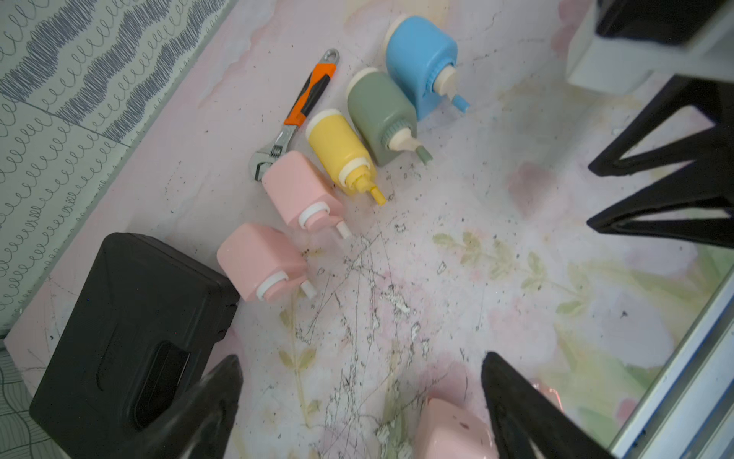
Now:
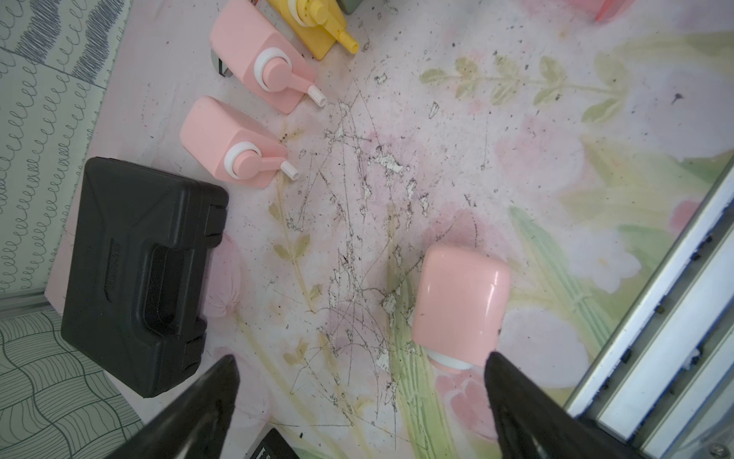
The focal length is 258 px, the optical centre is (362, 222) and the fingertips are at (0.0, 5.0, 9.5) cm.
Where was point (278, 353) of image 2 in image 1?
out of view
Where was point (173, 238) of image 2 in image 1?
[186, 341]
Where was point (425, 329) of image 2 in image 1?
out of view
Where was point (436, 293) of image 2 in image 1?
out of view
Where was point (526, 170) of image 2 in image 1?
[511, 340]
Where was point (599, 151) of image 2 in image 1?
[567, 340]
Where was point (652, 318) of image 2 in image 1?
out of view
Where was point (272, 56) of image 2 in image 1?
[318, 209]
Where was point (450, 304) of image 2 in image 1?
out of view
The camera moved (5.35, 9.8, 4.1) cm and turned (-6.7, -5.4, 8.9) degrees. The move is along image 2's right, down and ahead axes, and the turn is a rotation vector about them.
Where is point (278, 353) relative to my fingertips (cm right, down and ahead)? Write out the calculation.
In image 1: out of view, so can't triangulate
Depth: about 29.9 cm
Right of the camera: about -9.8 cm
Down from the camera: about 14.2 cm
From the fingertips = (right, down, depth) - fingertips = (-9.8, 14.2, 29.9) - (0.0, 5.0, 9.5) = (-9.8, 9.2, 20.4) cm
Is that point where the fingertips would close? no
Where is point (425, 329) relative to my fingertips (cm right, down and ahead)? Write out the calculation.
In image 1: out of view, so can't triangulate
Depth: about 16.7 cm
Right of the camera: about 4.1 cm
Down from the camera: about 6.5 cm
From the fingertips = (right, down, depth) - fingertips = (4.1, 6.5, 16.7) - (0.0, 5.0, 9.5) = (4.1, 1.5, 7.2) cm
Is that point where the fingertips would close? no
